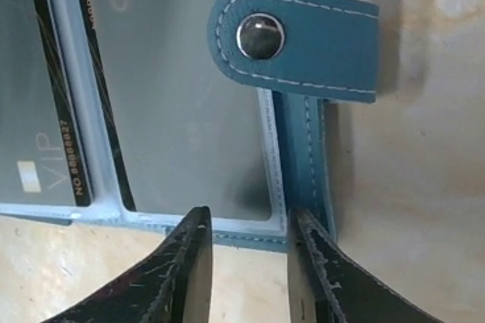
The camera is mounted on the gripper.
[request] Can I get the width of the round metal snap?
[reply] 1.0 cm
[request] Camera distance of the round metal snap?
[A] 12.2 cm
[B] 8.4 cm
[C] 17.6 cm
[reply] [A] 12.2 cm
